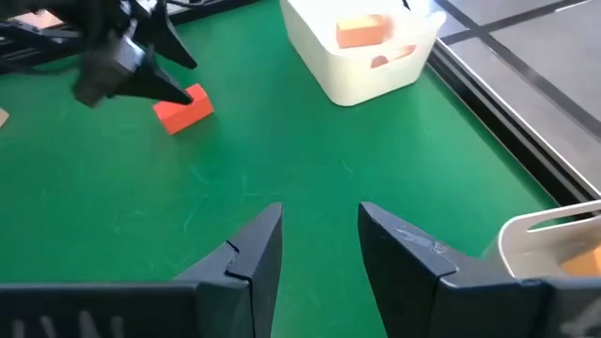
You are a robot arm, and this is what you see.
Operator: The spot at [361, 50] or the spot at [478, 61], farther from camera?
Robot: The spot at [478, 61]
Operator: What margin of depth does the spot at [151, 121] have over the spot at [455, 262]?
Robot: Around 32.6 cm
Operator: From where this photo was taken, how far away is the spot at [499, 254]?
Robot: Around 19.1 cm
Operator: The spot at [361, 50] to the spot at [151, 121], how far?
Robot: Around 29.1 cm
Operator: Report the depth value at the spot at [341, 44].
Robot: Around 41.5 cm
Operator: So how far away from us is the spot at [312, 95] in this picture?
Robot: Around 39.0 cm
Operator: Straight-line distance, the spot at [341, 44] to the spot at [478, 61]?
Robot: Around 145.6 cm
